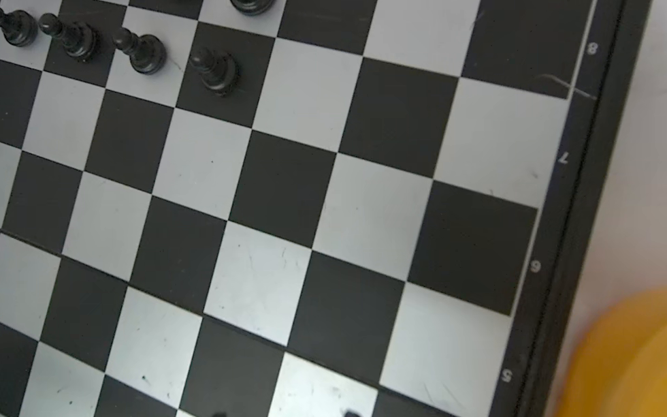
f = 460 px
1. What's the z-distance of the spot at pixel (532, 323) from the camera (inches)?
6.5 in
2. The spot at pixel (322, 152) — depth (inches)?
6.9 in
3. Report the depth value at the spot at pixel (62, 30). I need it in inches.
6.9 in
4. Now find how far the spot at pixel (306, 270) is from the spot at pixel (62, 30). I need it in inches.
5.4 in
